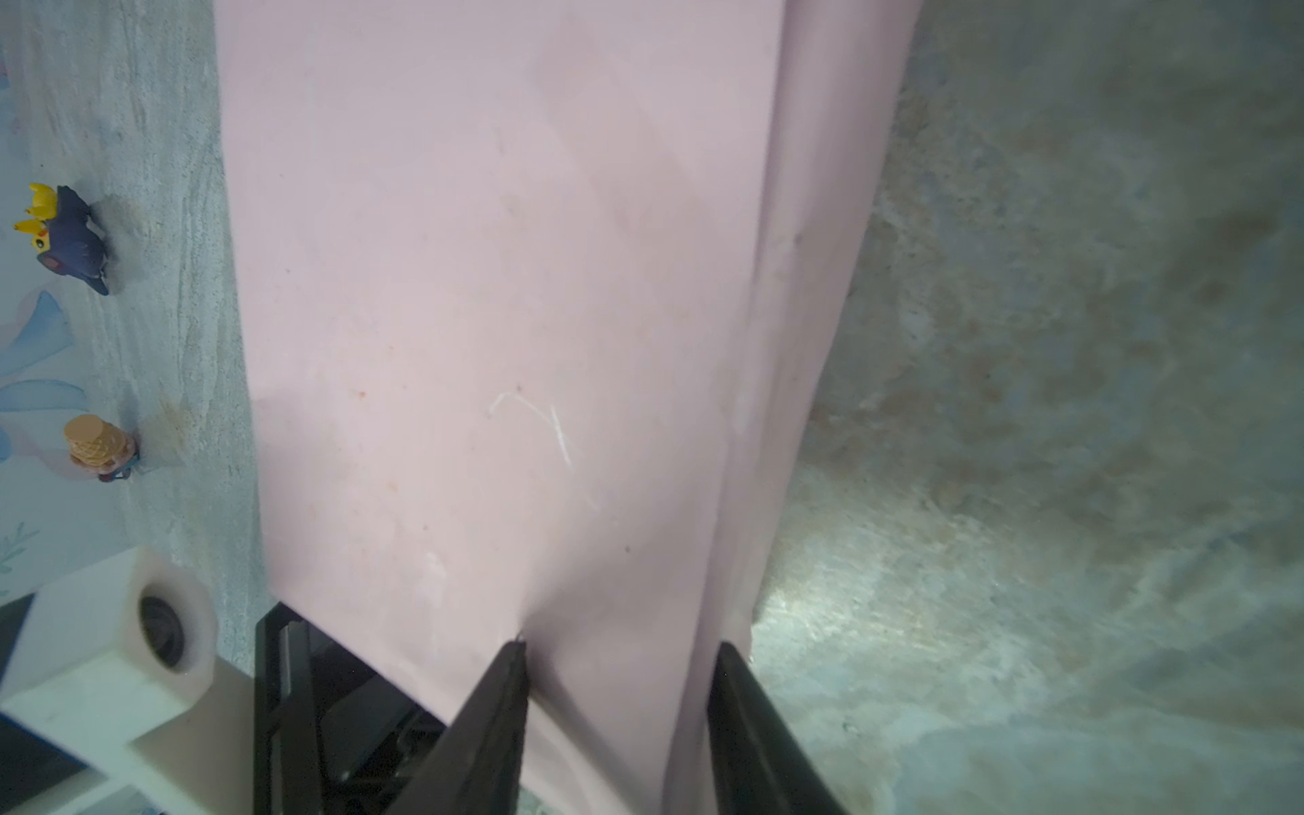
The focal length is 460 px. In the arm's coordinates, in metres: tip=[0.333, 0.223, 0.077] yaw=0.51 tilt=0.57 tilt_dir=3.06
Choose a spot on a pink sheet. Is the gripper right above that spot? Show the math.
Pink sheet: pixel (550, 202)
Spot straight below the gripper: (626, 668)
Error right in the picture ≈ -0.009 m
Error up in the picture ≈ 0.085 m
Picture right, in the arm's axes = (cos(yaw), sin(yaw)) = (cos(0.51), sin(0.51)) = (0.873, 0.488)
Picture up, in the arm's axes = (-sin(yaw), cos(yaw)) = (-0.488, 0.873)
Move = error right × picture right + error up × picture up = -0.009 × (0.873, 0.488) + 0.085 × (-0.488, 0.873) = (-0.049, 0.070) m
New position = tip + move = (0.333, 0.223) + (-0.049, 0.070) = (0.284, 0.293) m
Distance to move = √((-0.049)² + 0.070²) = 0.085 m
Lined up (within 0.02 m)? 0.085 ≥ 0.02, so no
